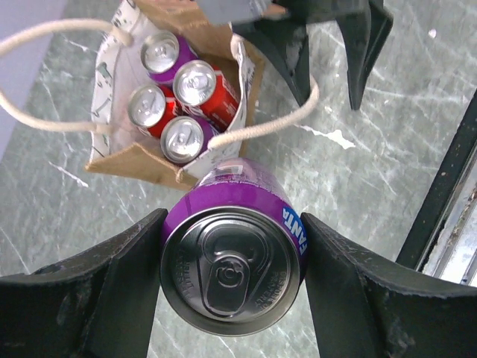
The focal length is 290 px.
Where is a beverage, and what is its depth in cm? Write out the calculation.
Location: (206, 95)
Endpoints: (194, 114), (219, 70)
Span in the image = √((219 - 194)² + (114 - 70)²) = 51 px
Real span ≈ 5.8 cm
Distance = focal length × real span / span in the image = 290 × 5.8 / 51 = 33.0 cm
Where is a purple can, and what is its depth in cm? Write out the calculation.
Location: (234, 244)
Endpoints: (177, 312), (289, 200)
Span in the image = √((289 - 177)² + (312 - 200)²) = 158 px
Real span ≈ 6.5 cm
Distance = focal length × real span / span in the image = 290 × 6.5 / 158 = 11.9 cm
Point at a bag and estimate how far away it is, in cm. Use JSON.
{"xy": [123, 152], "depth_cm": 31.0}
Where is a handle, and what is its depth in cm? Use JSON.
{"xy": [43, 29], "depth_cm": 28.5}
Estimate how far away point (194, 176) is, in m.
0.303
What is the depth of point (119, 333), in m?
0.089
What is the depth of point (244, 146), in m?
0.427
